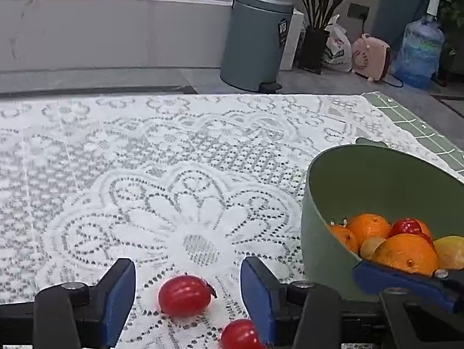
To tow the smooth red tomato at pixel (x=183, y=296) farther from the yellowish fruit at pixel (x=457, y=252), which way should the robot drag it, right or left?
left
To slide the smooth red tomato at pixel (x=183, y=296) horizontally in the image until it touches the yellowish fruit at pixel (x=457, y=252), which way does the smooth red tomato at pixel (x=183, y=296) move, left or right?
right
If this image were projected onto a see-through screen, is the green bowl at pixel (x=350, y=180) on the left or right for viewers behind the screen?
left
